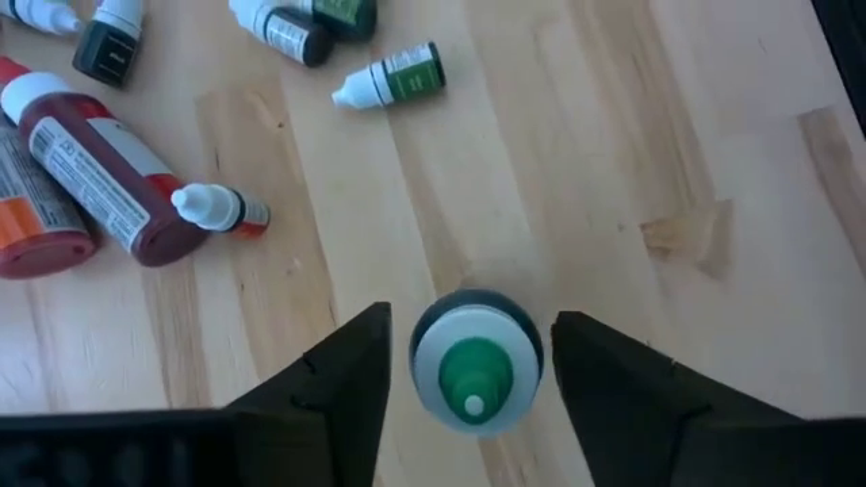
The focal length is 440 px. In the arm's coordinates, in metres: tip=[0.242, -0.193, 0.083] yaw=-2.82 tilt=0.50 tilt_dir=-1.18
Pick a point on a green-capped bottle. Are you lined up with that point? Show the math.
Green-capped bottle: at (472, 372)
Spot straight below the gripper: (477, 324)
Offset right in the picture ≈ -0.002 m
Offset up in the picture ≈ -0.009 m
Picture right, in the arm's axes = (cos(yaw), sin(yaw)) = (cos(-2.82), sin(-2.82)) = (-0.949, -0.316)
Picture up, in the arm's axes = (-sin(yaw), cos(yaw)) = (0.316, -0.949)
Move = offset right × picture right + offset up × picture up = -0.002 × (-0.949, -0.316) + (-0.009) × (0.316, -0.949) = (-0.001, 0.009) m
Goal = tip + move = (0.242, -0.193) + (-0.001, 0.009) = (0.241, -0.184) m
Length of the move = √((-0.001)² + 0.009²) = 0.009 m
Lined up (within 0.02 m)? 0.009 < 0.02, so yes
